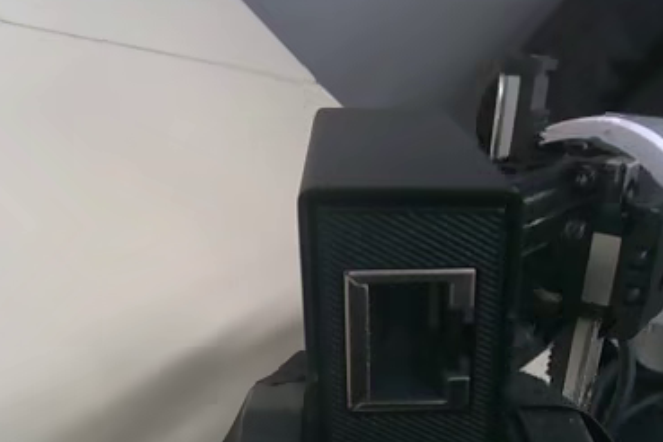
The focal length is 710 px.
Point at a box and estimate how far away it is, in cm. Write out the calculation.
Pixel: (410, 372)
Endpoints: (311, 388), (502, 388)
Apparent size = 502 - 311 = 191 px
Physical size: about 2.0 cm
Distance from the camera = focal length * physical size / apparent size = 710 * 2.0 / 191 = 7.4 cm
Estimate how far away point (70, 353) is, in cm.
23.2
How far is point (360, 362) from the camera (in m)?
0.074
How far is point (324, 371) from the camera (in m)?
0.074
